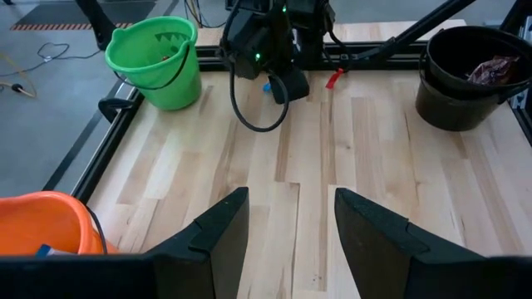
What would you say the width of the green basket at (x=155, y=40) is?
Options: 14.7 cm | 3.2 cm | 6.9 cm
14.7 cm
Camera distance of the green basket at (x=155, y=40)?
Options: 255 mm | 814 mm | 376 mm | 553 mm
553 mm
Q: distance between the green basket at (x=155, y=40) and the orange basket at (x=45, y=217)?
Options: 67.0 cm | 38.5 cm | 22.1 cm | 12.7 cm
38.5 cm
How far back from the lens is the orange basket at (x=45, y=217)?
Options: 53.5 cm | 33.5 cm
33.5 cm
